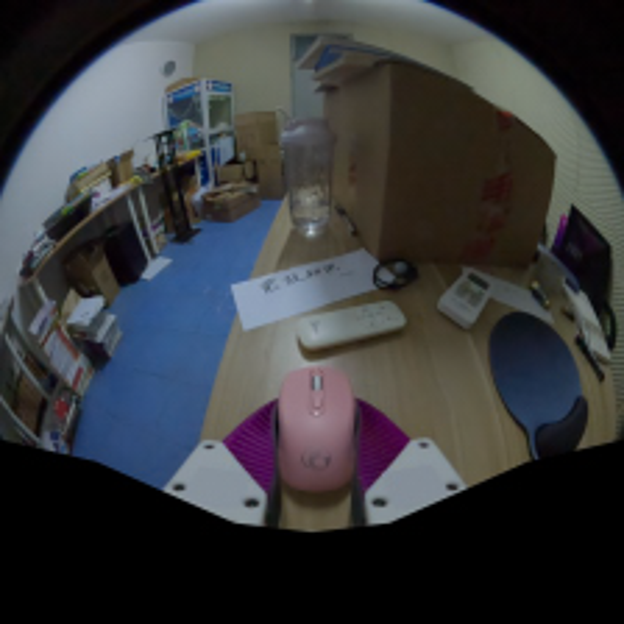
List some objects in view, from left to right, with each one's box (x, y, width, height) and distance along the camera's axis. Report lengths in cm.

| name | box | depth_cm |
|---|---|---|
| white power strip | [164, 440, 103, 86] | 6.8 |
| large cardboard box | [203, 184, 59, 39] | 215.3 |
| white paper sheet | [231, 251, 148, 81] | 30.4 |
| large cardboard box | [234, 111, 45, 48] | 224.9 |
| large cardboard box | [256, 145, 28, 56] | 244.9 |
| clear plastic bottle | [281, 117, 53, 120] | 30.6 |
| white power strip | [365, 437, 100, 87] | 6.8 |
| white calculator | [437, 270, 56, 59] | 27.8 |

